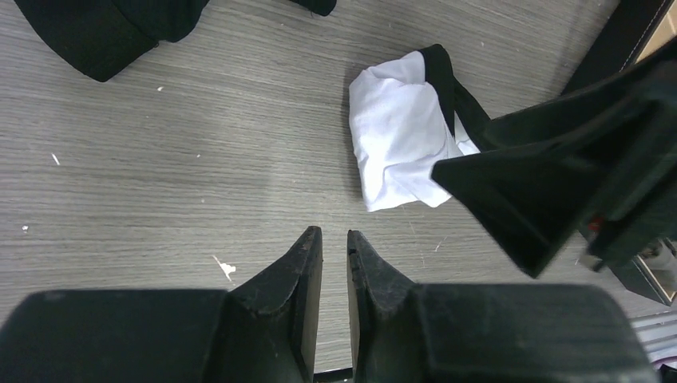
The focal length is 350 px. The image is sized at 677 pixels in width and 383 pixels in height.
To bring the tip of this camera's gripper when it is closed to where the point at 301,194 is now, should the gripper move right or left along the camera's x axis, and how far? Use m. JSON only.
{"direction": "left", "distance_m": 0.025}

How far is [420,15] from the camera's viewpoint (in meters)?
0.27

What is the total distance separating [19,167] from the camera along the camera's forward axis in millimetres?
187

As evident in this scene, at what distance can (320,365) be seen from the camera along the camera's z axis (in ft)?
0.98

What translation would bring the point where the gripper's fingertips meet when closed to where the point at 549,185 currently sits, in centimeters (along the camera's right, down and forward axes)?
(9.5, -2.1, 0.0)

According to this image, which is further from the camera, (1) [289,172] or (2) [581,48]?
(2) [581,48]

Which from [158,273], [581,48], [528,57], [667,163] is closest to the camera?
[667,163]

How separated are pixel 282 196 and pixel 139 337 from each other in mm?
223

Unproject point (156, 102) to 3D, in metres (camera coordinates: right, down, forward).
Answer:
(-0.110, -0.055, 0.208)

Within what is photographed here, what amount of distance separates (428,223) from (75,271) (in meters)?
0.27

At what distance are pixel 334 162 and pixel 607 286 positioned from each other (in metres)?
0.46

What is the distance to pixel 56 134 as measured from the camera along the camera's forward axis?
0.19 meters

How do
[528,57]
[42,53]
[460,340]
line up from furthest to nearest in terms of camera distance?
[528,57]
[42,53]
[460,340]

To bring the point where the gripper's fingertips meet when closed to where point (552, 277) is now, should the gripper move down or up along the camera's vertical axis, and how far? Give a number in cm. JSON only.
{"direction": "down", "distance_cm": 8.4}

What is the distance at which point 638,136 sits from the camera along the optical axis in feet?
0.35

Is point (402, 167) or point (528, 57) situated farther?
point (528, 57)

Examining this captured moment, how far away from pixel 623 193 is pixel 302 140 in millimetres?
186

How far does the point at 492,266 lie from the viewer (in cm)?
36.6

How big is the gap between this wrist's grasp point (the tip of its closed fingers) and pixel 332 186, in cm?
12.1

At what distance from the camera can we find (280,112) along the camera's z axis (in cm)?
24.0

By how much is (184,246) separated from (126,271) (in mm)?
38

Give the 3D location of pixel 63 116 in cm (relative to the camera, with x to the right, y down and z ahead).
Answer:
(-15.4, -4.3, 19.1)

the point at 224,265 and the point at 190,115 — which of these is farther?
the point at 224,265

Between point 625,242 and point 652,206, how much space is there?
0.070ft

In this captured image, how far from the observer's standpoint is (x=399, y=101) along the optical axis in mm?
233

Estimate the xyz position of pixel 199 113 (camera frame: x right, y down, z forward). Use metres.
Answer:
(-0.089, -0.051, 0.219)

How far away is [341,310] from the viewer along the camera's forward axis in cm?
29.6
